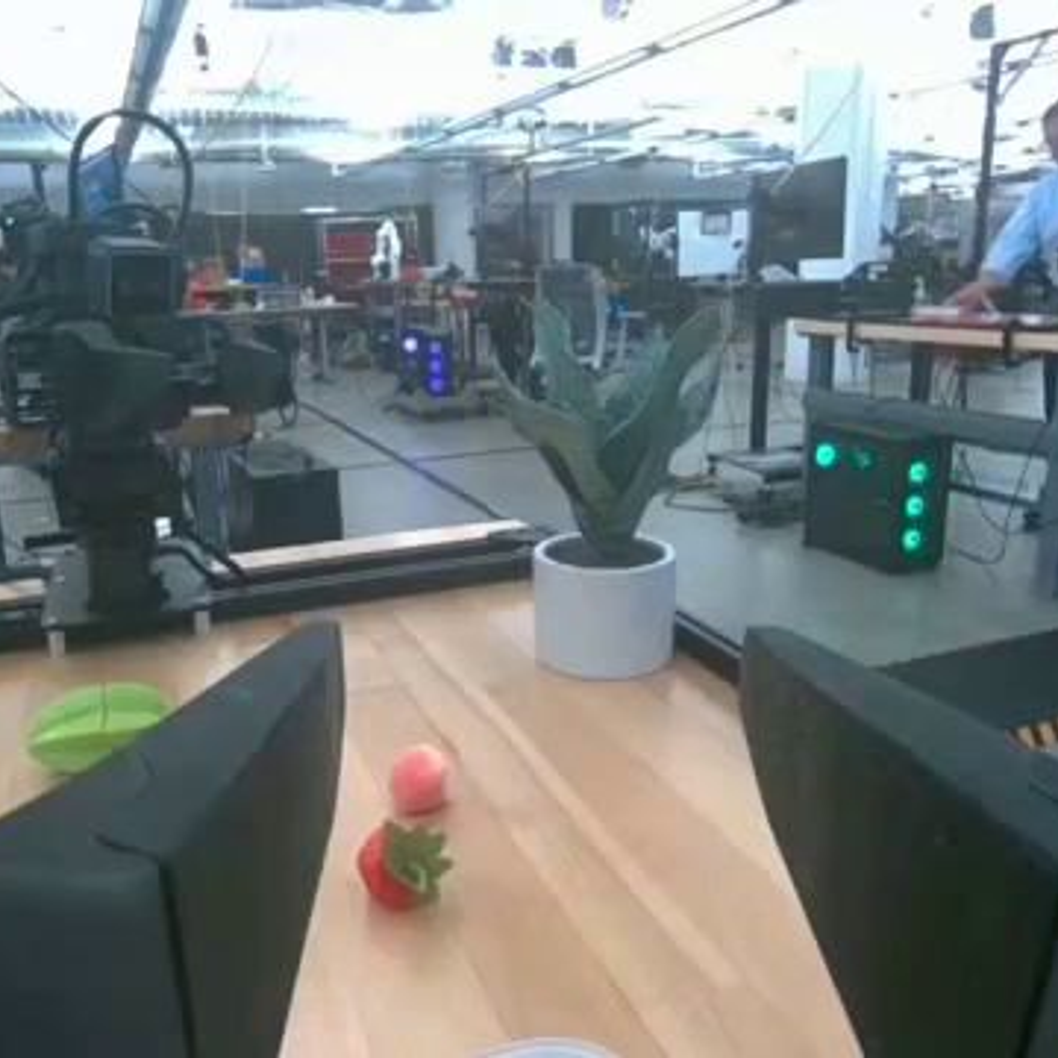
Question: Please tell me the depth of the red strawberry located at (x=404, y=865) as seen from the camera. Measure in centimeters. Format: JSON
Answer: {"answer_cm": 39.9}

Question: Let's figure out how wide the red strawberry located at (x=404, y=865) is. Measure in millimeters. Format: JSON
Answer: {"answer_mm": 34}

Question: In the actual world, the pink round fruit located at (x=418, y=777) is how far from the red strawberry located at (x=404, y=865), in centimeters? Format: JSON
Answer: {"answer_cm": 7.8}

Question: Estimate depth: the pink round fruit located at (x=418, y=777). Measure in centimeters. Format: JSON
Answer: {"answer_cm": 47.6}

